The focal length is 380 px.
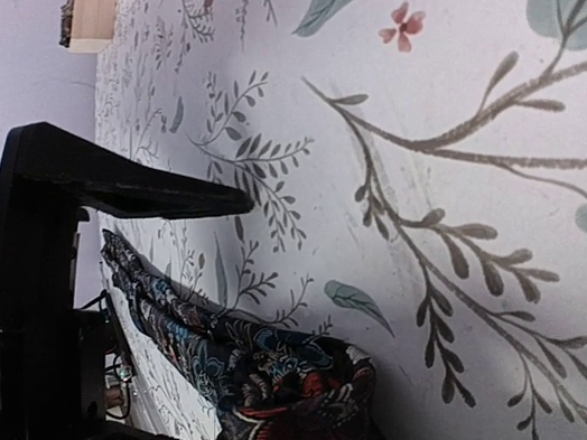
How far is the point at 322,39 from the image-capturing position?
0.297 feet

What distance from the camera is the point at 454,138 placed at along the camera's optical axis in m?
0.064

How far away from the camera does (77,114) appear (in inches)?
25.32

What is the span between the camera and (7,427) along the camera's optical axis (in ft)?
0.324

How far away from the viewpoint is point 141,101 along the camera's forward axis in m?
0.267

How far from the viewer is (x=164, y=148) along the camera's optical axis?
0.218m

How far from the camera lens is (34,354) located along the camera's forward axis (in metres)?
0.118

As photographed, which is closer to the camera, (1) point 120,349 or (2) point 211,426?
(2) point 211,426

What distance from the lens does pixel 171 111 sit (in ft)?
0.656

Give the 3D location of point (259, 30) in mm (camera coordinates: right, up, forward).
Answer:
(-11, 63, 116)

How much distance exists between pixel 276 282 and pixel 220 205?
0.103 feet

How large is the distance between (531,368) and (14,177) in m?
0.145

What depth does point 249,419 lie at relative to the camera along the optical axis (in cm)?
6.3

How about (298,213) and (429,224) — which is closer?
(429,224)

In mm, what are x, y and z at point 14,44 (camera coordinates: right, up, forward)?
(-523, 331, 530)

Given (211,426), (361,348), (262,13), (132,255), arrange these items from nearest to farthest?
(361,348), (262,13), (211,426), (132,255)

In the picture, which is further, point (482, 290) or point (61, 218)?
point (61, 218)

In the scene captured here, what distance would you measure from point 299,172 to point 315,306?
1.48 inches

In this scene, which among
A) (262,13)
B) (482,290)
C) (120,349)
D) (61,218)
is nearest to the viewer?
(482,290)

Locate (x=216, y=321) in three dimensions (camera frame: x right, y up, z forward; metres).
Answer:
(-0.032, -0.042, 0.153)

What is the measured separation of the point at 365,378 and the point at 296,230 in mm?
47

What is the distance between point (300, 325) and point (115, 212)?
3.59 inches

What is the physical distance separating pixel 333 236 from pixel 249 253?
0.049m
